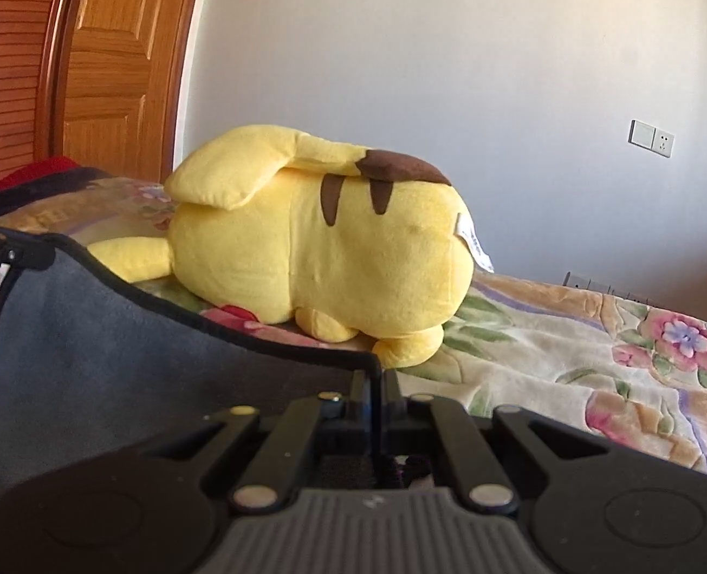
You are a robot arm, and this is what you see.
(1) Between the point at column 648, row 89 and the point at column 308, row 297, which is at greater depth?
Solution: point at column 648, row 89
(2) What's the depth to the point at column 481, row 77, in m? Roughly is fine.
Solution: 1.14
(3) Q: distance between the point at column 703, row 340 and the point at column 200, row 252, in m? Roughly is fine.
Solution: 0.78
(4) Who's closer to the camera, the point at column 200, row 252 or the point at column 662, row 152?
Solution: point at column 200, row 252
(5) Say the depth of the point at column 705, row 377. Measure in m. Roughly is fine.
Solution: 0.42
